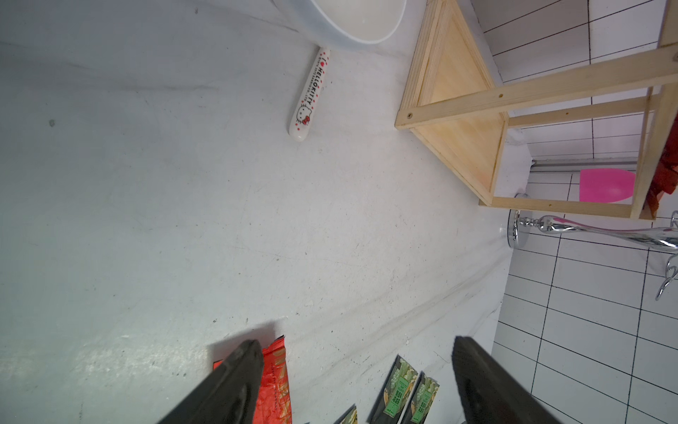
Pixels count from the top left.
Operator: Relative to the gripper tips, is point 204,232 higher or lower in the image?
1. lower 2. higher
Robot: 2.
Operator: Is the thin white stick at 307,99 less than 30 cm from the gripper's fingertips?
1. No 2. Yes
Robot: 2.
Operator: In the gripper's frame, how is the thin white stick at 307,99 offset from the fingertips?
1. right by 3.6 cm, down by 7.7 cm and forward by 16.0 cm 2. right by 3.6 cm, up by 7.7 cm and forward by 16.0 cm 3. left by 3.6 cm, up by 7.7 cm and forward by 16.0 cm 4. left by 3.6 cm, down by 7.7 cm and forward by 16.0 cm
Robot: 3.
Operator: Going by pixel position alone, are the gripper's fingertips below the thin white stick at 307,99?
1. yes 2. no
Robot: 1.
